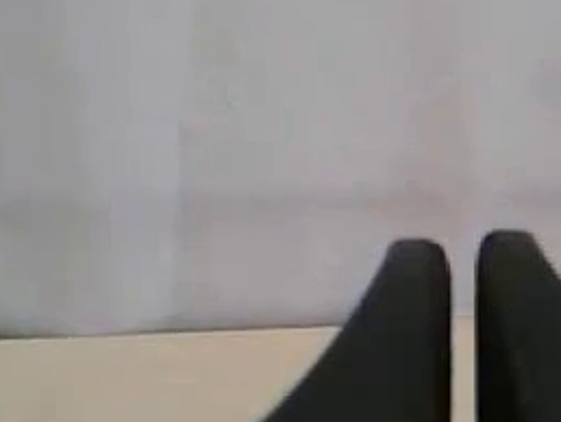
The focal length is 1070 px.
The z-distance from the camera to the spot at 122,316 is ninety centimetres.
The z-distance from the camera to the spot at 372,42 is seventy-eight centimetres.
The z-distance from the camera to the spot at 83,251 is eighty-eight centimetres.
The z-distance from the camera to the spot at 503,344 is nine centimetres.
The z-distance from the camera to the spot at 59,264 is eighty-eight centimetres.
